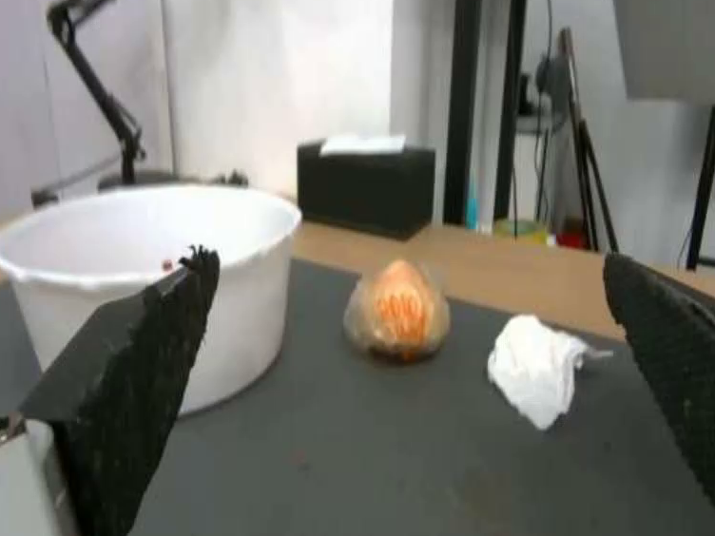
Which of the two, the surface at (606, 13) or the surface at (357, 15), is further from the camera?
surface at (606, 13)

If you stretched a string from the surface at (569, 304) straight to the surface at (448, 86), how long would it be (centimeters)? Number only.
59.0

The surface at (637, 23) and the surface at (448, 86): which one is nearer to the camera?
surface at (448, 86)

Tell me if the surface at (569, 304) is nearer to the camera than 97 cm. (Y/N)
Y.

